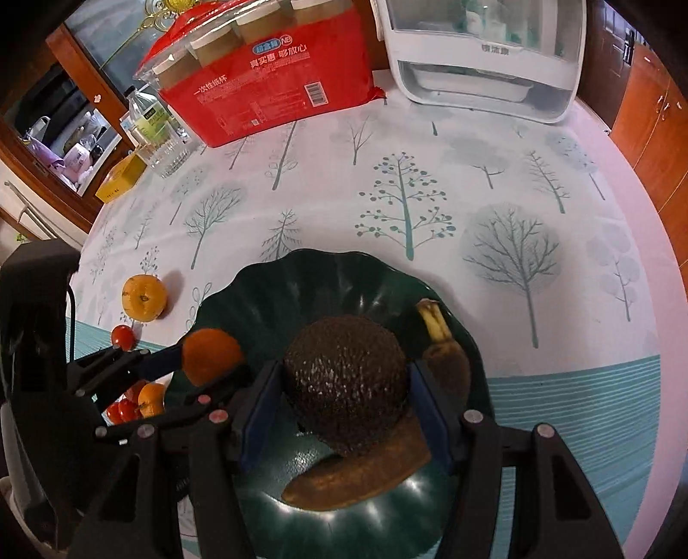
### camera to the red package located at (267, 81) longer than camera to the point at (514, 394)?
Yep

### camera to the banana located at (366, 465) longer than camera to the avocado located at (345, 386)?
Yep

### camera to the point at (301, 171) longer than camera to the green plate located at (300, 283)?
Yep

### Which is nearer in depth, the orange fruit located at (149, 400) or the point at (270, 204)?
The orange fruit located at (149, 400)

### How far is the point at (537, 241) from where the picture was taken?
Around 176 mm

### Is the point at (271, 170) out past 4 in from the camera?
Yep

